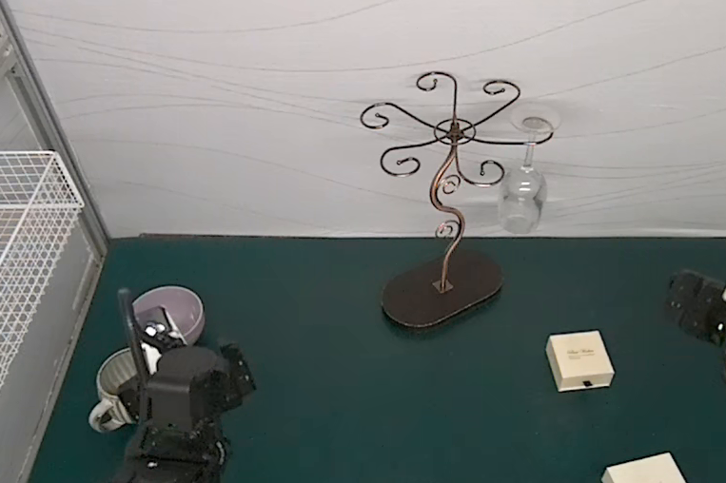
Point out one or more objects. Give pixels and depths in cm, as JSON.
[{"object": "clear wine glass", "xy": [525, 190], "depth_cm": 98.3}, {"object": "bronze scroll stand rod", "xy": [460, 232], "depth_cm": 107.3}, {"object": "dark oval stand base", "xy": [425, 293], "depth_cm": 114.3}]
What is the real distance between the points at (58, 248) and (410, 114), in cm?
47.6
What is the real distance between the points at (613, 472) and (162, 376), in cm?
59.7
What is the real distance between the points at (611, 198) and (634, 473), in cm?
50.9
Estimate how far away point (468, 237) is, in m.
1.065
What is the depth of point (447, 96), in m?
0.983
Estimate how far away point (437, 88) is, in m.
0.983
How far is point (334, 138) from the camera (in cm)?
110.8
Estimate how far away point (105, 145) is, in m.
1.098
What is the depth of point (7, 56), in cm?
94.8
